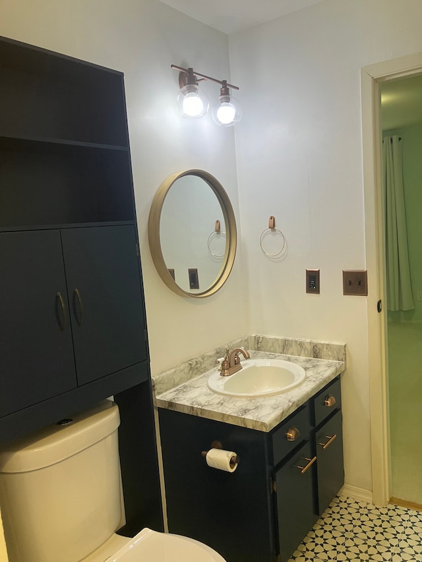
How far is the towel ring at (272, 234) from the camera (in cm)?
237.7
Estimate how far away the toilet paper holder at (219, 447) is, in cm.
176.5
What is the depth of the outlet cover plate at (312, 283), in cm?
230.7
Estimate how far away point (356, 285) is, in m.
2.178
